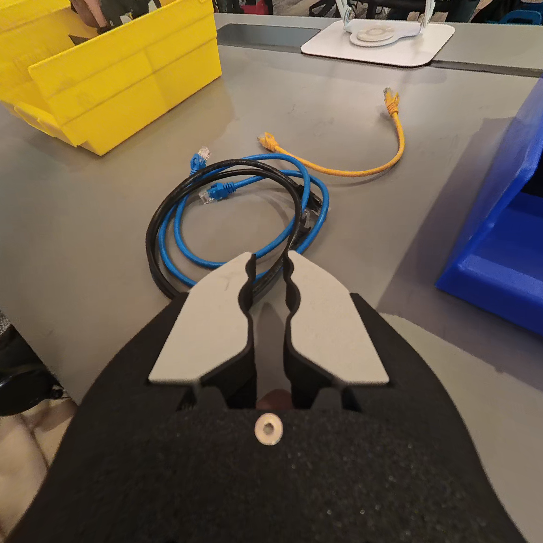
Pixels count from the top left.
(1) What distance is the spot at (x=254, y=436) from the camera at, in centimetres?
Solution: around 4.8 cm
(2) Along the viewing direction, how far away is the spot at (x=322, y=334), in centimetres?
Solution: around 7.6 cm
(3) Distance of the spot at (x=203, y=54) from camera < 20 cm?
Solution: no
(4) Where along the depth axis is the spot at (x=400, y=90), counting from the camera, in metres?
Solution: around 0.320 m
